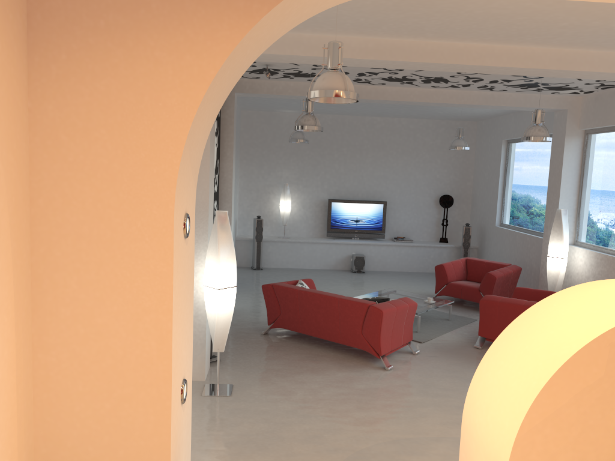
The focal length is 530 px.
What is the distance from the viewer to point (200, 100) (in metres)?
1.86

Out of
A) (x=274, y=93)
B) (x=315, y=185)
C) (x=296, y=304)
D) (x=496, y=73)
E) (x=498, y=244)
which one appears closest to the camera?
(x=496, y=73)

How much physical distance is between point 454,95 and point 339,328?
162 inches

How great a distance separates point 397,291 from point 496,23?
16.5 ft

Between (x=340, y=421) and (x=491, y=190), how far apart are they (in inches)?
320

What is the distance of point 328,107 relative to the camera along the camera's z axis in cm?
1084

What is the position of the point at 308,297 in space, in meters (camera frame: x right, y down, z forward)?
(0.01, 0.81, 6.47)

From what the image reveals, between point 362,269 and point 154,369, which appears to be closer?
point 154,369

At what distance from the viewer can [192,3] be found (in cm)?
182

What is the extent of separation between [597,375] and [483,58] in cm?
397

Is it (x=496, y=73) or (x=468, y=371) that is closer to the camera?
(x=496, y=73)

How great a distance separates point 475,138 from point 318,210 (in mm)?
4077

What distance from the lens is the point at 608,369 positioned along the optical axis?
2064 millimetres

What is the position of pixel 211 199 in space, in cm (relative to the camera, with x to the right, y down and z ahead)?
(-99, -32, 545)

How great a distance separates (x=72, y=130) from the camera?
1.85 m

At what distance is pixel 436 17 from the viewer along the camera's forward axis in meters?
4.41

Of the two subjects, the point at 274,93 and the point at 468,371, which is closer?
the point at 468,371

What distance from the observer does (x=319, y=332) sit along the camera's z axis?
651 cm

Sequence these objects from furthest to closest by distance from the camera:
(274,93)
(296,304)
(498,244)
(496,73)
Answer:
(498,244)
(274,93)
(296,304)
(496,73)

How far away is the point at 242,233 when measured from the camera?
12440mm

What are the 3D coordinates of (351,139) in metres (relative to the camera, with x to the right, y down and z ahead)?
(1.02, -2.11, 12.34)

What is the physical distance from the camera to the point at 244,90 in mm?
7896

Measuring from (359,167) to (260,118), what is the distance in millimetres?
2551
